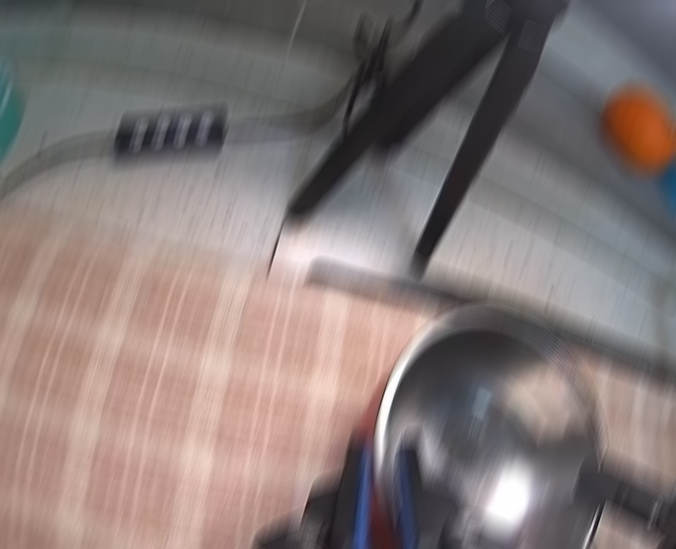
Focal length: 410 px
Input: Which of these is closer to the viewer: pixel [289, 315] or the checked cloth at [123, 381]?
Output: the checked cloth at [123, 381]
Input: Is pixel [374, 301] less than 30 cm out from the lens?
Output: yes
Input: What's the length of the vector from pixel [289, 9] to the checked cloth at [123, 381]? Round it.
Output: 23 cm
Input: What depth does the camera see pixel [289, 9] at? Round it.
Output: 22 cm
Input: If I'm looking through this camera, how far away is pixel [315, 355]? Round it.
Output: 18 cm
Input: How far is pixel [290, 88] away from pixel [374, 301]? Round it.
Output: 16 cm
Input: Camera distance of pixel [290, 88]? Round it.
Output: 26 cm
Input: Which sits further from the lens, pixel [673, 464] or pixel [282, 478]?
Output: pixel [673, 464]
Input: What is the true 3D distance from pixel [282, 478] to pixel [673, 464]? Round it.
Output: 32 cm
